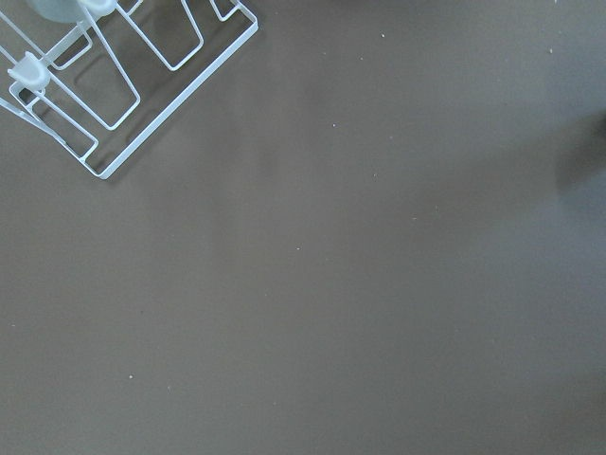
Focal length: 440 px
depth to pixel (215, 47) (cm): 45
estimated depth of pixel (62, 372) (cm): 42
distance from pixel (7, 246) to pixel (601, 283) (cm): 59
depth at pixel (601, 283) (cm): 44
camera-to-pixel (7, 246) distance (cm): 43
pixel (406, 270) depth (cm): 44
